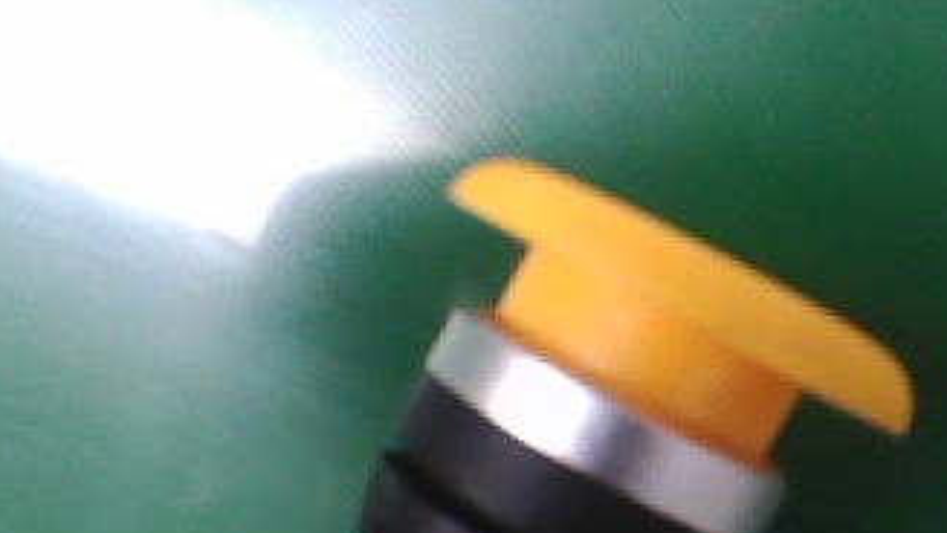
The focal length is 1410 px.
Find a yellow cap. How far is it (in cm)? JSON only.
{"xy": [690, 334], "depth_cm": 10.2}
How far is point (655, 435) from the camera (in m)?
0.098
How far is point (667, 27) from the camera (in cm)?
13.5
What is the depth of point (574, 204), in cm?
10.4
